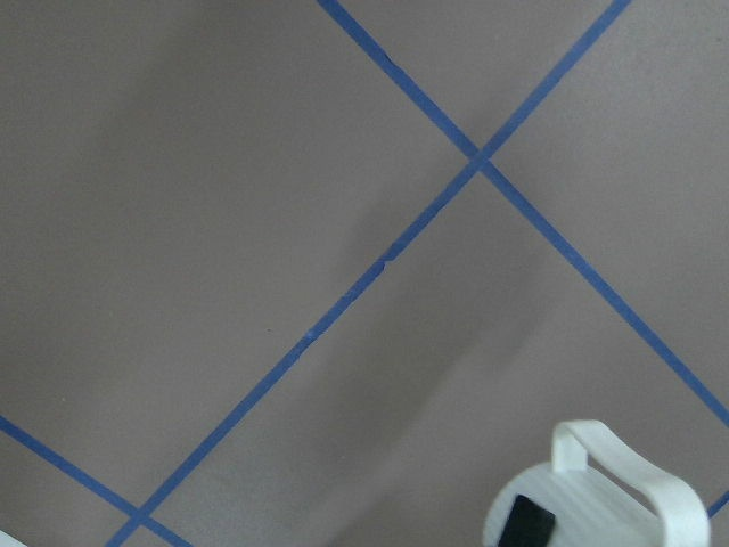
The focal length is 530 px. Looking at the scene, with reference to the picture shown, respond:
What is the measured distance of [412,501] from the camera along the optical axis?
0.46m

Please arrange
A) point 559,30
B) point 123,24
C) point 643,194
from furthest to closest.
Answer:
point 643,194 > point 559,30 > point 123,24

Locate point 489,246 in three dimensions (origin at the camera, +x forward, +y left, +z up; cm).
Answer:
(41.2, -9.6, 2.3)

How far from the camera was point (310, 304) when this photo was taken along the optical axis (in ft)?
1.34

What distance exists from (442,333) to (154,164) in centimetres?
25.0

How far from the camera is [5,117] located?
0.36m

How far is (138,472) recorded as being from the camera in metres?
0.43

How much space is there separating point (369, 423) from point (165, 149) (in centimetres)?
26.3

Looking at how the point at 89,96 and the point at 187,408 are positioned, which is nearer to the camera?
the point at 89,96

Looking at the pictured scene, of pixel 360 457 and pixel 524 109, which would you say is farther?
pixel 360 457

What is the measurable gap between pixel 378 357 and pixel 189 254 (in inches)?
6.51

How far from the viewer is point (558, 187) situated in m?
0.41

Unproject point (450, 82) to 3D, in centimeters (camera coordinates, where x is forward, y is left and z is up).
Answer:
(38.1, -6.1, 13.9)

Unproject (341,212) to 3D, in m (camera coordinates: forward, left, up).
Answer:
(0.395, 0.018, 0.048)

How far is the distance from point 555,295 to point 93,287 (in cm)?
35.5

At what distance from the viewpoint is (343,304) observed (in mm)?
411

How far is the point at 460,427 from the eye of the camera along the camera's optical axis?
0.45 meters

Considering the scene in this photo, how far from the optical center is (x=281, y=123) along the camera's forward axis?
37.6 cm

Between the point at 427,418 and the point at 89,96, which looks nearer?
the point at 89,96

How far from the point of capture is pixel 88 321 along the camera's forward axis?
0.40m

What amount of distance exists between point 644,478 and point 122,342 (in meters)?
0.35

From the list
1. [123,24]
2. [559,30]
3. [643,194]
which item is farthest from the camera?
[643,194]

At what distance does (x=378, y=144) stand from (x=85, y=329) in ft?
0.85
